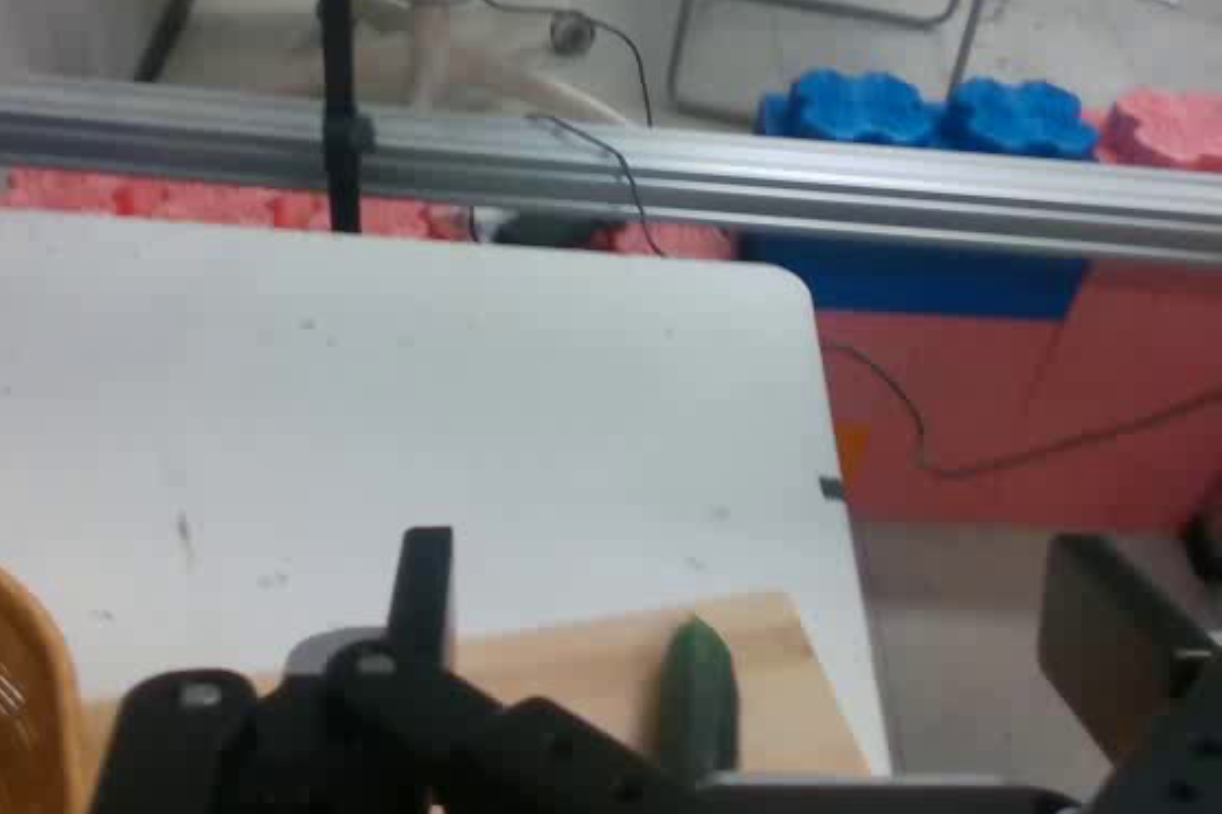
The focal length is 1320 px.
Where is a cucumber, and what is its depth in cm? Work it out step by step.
Location: (698, 701)
Endpoints: (659, 701), (738, 701)
Apparent size = 738 - 659 = 79 px
Real size ≈ 3.7 cm
Distance = focal length * real size / apparent size = 1320 * 3.7 / 79 = 61.8 cm
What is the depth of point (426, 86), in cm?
200.8
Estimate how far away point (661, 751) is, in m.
0.596
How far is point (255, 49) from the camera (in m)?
2.354
